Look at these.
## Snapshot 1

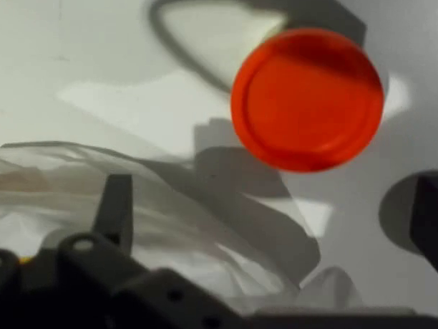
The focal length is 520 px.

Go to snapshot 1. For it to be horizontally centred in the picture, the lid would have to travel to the left.
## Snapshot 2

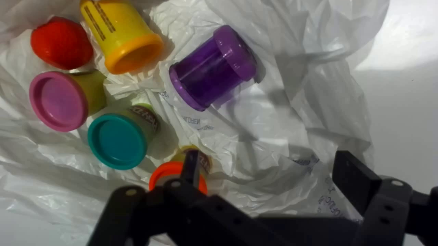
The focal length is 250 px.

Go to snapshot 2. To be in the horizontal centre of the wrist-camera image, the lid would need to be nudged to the right.
